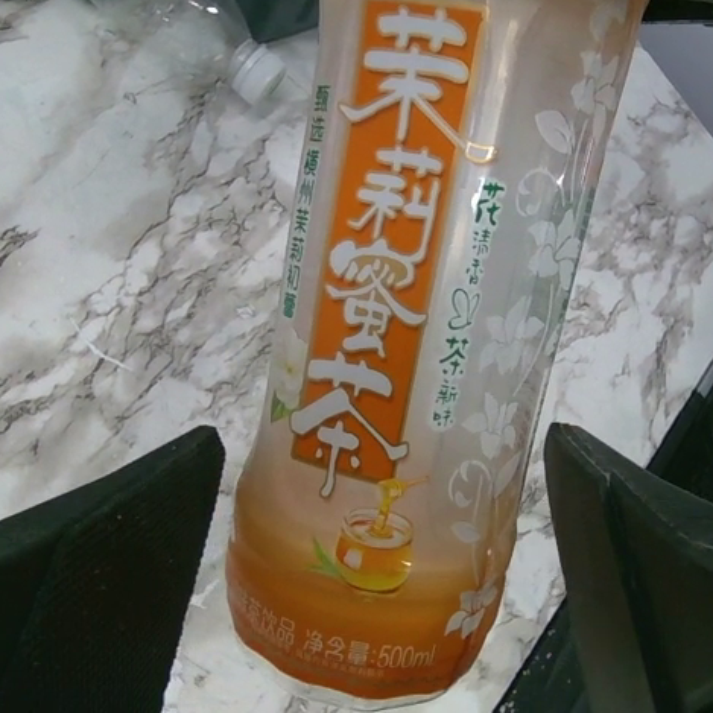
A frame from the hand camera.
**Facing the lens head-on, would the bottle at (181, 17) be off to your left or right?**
Right

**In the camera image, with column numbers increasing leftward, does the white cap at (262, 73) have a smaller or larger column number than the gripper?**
Larger

